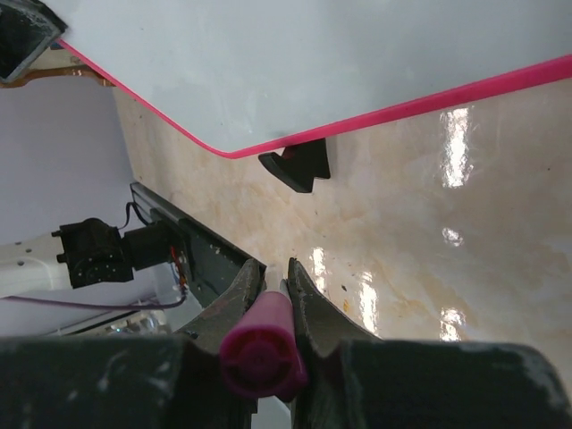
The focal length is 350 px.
What distance separates the spot at pixel column 431, row 149 from the spot at pixel column 261, row 372 in metres? -> 0.105 m
What distance separates the spot at pixel column 12, row 256 from the spot at pixel column 63, row 193 in metres? -> 0.353 m
What distance separates the spot at pixel column 41, row 74 from the spot at pixel column 331, row 127 in metres? -> 0.583 m
In this picture, how far from the camera is the spot at pixel column 22, row 206 in metres? -> 0.695 m
Which of the spot at pixel column 12, row 256 and the spot at pixel column 331, row 127 is the camera farther from? -> the spot at pixel column 12, row 256
What depth would a depth sensor at the camera report for the spot at pixel column 41, row 74 in metres? -> 0.530 m
